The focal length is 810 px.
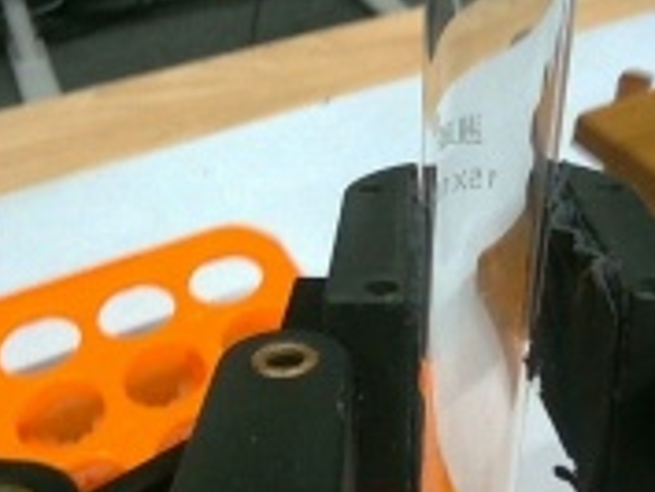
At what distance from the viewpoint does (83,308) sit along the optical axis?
19.9cm

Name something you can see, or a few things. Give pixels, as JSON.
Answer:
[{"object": "clear uncapped glass tube", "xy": [494, 186]}]

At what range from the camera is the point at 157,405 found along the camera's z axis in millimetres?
186

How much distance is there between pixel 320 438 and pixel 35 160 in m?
0.33

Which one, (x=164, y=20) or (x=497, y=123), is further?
(x=164, y=20)

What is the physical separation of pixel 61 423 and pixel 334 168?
167mm

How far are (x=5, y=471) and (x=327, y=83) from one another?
35.6cm

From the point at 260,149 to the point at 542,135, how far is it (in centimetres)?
26.4

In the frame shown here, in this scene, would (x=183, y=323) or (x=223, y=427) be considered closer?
(x=223, y=427)

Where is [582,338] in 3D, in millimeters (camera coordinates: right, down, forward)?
(25, 9, 78)

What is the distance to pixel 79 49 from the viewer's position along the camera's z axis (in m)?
1.71

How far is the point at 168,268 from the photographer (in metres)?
0.21

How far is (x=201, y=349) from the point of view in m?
0.19

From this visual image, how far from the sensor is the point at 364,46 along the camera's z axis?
0.43 m

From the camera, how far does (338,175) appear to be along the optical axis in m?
0.32

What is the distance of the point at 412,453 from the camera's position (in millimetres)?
83

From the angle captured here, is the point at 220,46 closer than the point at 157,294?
No

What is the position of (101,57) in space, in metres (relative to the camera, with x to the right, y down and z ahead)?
(-0.457, -0.388, 1.679)
